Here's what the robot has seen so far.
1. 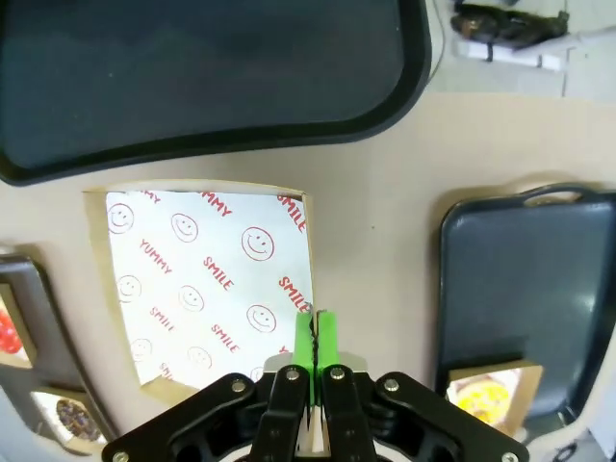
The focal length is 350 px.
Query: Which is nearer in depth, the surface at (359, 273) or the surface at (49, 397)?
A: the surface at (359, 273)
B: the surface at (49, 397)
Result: A
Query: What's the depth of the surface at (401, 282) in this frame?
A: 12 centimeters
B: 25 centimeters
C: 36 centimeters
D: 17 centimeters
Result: C
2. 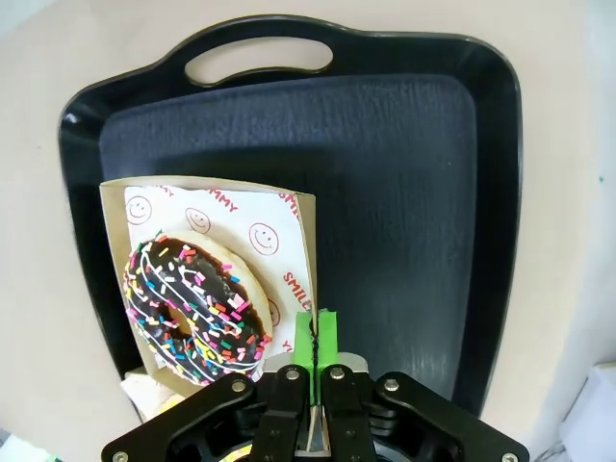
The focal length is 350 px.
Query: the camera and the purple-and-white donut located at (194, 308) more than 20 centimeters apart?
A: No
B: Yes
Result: A
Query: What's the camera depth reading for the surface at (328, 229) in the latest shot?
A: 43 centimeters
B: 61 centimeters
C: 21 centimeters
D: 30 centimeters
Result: C
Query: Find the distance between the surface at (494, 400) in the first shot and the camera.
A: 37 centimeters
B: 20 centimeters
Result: A
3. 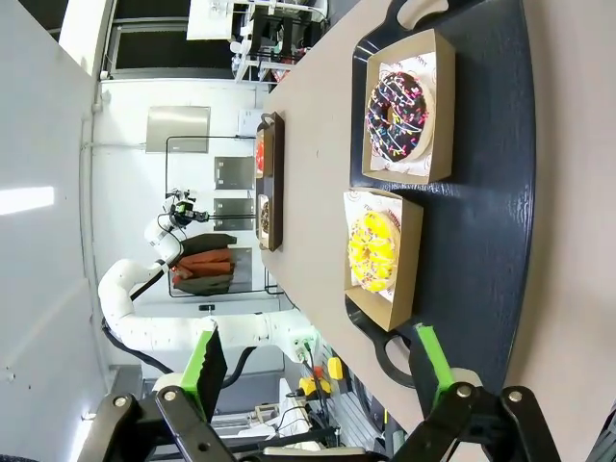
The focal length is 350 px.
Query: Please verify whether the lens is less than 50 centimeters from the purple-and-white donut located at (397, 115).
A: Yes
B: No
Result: A
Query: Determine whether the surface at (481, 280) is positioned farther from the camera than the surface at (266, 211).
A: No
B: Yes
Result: A
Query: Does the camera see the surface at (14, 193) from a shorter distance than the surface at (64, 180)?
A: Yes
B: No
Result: A
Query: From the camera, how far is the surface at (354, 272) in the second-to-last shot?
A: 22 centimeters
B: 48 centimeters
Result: A
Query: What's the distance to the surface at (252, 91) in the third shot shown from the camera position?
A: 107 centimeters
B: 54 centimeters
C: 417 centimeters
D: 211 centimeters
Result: C
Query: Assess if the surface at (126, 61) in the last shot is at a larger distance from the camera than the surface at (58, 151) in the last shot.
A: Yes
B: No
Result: A
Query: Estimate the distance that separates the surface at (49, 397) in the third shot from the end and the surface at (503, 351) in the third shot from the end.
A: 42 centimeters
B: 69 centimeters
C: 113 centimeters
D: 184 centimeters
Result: B
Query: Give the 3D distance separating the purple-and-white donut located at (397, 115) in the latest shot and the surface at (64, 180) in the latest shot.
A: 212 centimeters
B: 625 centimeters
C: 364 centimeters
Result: C
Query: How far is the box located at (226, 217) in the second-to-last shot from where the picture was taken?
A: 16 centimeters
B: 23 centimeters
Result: A
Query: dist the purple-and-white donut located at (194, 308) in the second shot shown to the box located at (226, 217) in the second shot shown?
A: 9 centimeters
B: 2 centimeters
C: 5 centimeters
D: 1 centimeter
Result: C
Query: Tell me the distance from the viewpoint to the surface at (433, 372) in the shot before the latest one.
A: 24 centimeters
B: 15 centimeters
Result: A
